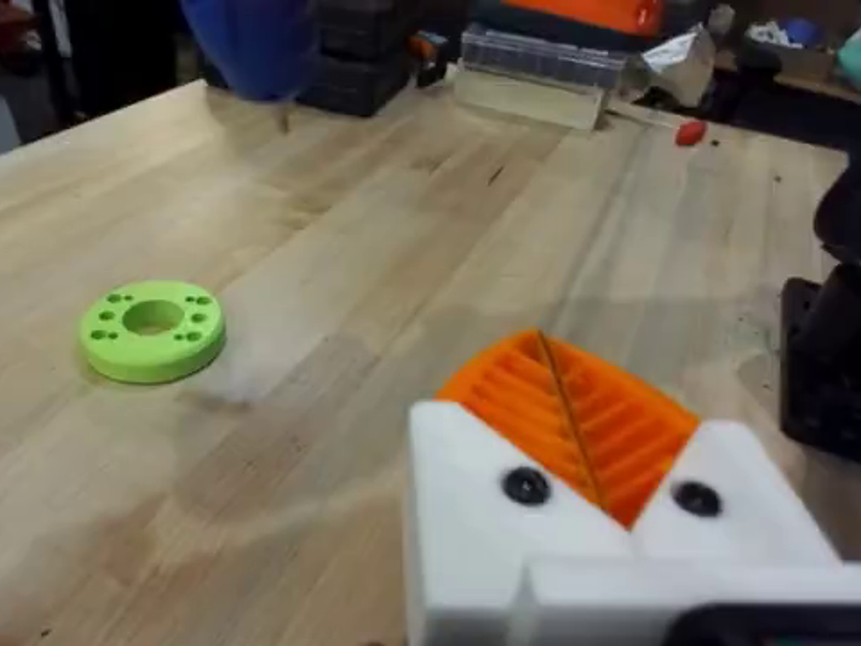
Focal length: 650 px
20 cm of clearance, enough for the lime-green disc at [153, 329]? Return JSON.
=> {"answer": true}
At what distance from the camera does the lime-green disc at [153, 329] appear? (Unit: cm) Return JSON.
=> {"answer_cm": 44.1}
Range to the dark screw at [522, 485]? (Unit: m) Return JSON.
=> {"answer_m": 0.113}
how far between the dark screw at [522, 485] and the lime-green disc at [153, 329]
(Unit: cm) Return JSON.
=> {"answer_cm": 37.4}
